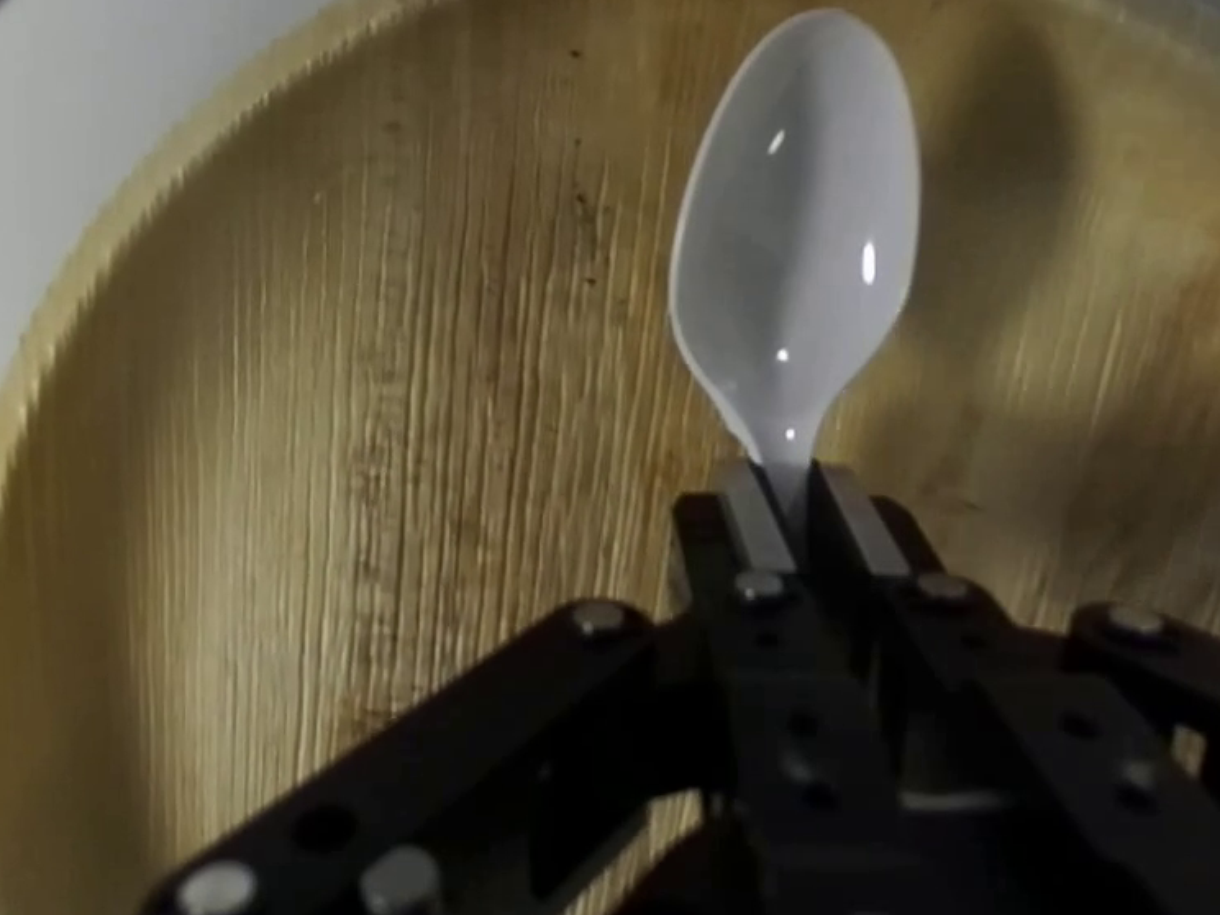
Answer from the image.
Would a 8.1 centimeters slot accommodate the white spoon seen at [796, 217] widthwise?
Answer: yes
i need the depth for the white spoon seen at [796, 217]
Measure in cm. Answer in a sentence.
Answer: From where the picture was taken, the white spoon seen at [796, 217] is about 16.8 centimeters away.
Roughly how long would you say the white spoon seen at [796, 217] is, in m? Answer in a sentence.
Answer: The longest measurement of the white spoon seen at [796, 217] is around 0.063 meters.
